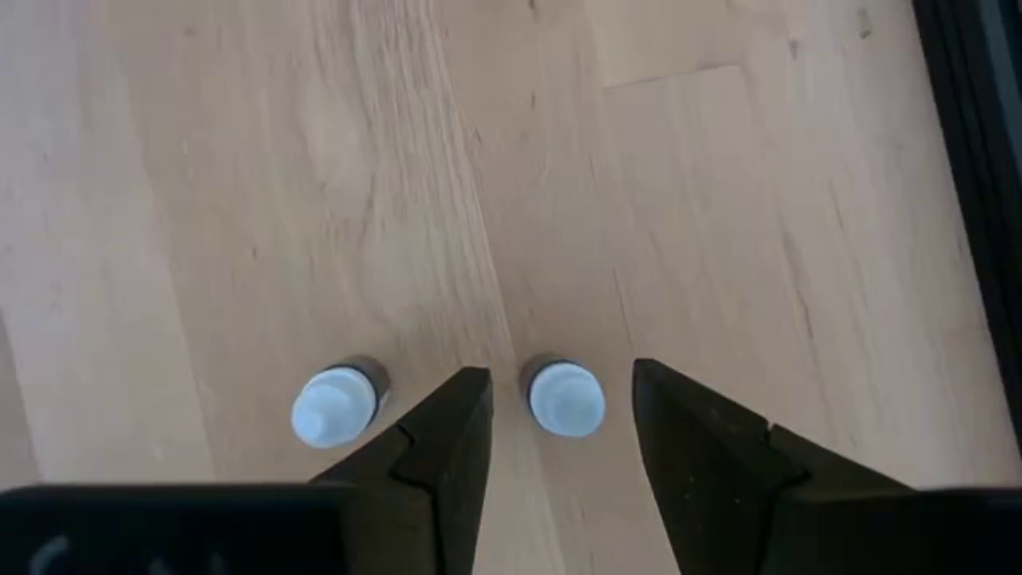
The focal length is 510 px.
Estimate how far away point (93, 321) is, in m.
0.143
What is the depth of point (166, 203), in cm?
14.6
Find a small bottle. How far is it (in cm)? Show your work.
Position in the image: (342, 398)
Edge pixels: (315, 376), (366, 426)
Size in the image = √((366 − 315)² + (426 − 376)²) = 71 px
Actual size ≈ 1.6 cm
Depth = focal length × actual size / size in the image = 510 × 1.6 / 71 = 11.5 cm
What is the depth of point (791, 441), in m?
0.067
